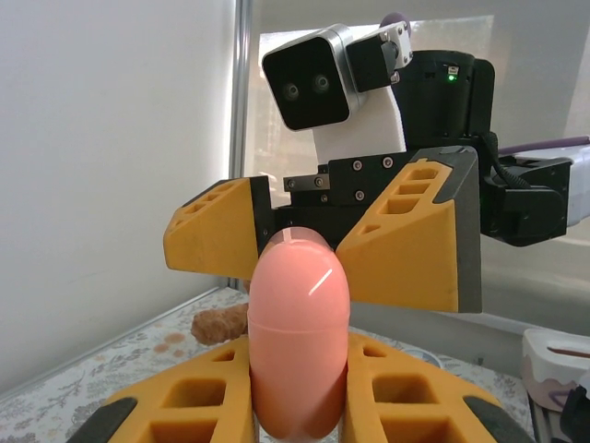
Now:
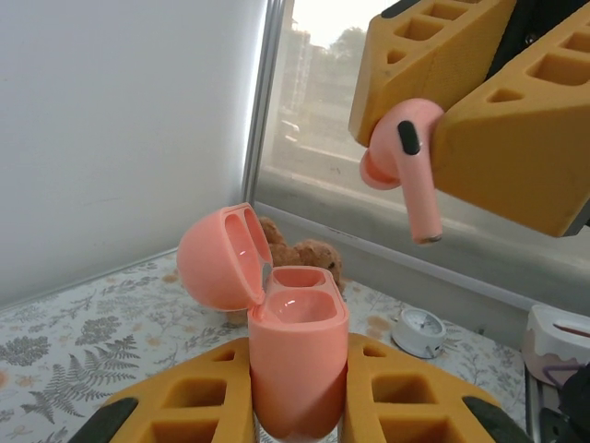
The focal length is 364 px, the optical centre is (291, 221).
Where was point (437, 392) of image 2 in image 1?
on the gripper
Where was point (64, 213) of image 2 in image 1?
[48, 295]
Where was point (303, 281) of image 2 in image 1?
moved
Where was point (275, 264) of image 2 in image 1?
hidden
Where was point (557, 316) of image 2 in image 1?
[549, 338]
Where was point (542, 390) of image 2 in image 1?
[549, 419]
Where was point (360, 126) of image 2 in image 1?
moved
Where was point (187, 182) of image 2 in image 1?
hidden
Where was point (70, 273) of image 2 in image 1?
[57, 356]
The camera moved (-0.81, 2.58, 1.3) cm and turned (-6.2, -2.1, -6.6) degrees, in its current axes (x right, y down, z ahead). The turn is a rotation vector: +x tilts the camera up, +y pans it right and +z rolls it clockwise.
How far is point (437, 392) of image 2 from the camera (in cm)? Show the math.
In image 1: it moves with the camera, so can't triangulate
Estimated depth ≈ 6.4 cm
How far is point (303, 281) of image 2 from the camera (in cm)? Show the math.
In image 1: it moved, so can't triangulate
Estimated depth ≈ 8.6 cm
